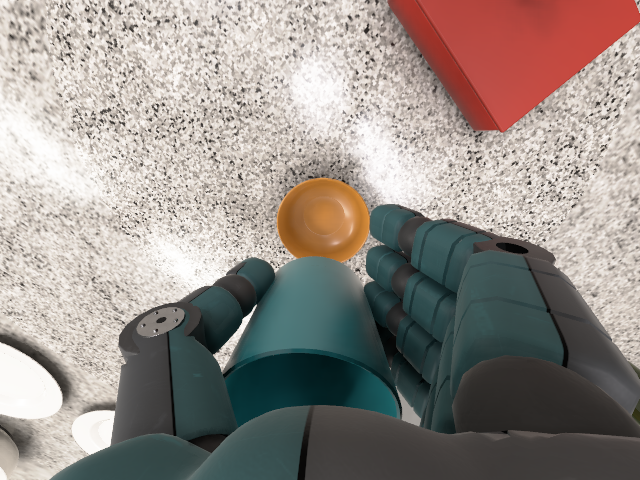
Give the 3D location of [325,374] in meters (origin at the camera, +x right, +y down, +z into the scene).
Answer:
(0.004, 0.099, 0.175)

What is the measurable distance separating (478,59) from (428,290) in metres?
0.243

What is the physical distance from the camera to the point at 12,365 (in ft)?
1.647

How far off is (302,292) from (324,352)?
0.139 feet

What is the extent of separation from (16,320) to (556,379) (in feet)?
2.492

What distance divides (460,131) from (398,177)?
0.089 m

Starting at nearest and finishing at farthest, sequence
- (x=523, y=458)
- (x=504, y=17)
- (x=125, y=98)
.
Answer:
(x=523, y=458) < (x=504, y=17) < (x=125, y=98)

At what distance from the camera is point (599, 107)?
281mm

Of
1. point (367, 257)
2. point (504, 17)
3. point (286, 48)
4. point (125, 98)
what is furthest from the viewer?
point (125, 98)

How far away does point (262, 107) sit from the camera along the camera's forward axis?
29.6cm

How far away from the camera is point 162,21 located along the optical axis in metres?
0.267

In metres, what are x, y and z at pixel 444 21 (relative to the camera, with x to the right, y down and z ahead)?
(0.112, -0.197, 0.215)

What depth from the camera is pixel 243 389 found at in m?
0.140

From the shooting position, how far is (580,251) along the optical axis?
1.160 feet

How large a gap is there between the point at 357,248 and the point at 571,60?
27.4 centimetres

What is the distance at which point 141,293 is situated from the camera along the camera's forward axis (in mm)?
419

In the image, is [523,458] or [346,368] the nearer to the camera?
[523,458]

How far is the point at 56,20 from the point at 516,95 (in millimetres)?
504

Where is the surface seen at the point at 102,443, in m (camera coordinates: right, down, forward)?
(-0.548, 0.513, 0.601)

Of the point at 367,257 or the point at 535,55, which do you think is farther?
the point at 535,55

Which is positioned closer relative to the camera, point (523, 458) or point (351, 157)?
point (523, 458)

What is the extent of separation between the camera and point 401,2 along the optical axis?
0.230 meters

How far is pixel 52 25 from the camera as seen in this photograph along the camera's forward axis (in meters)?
0.272
